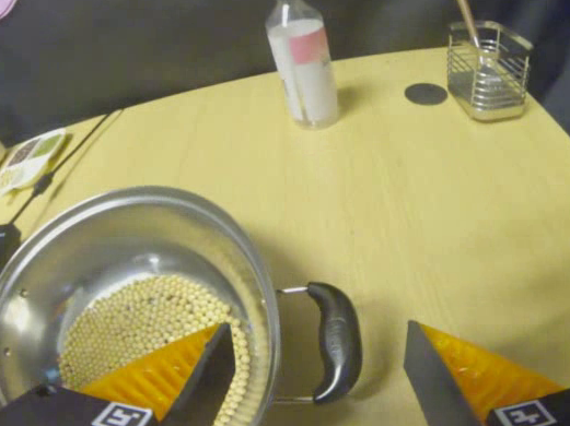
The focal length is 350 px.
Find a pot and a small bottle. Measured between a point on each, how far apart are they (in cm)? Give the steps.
Pot: pixel (147, 232), depth ≈ 26.9 cm
Small bottle: pixel (298, 37), depth ≈ 32.2 cm
Difference in the image plane ≈ 24.6 cm
Depth difference = 32.2 − 26.9 = 5.3 cm
Total distance = √(difference in the image plane² + depth difference²) = √(24.6² + 5.3²) = 25.2 cm
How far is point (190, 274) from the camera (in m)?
0.278
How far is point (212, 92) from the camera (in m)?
0.535
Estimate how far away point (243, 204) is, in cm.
33.8
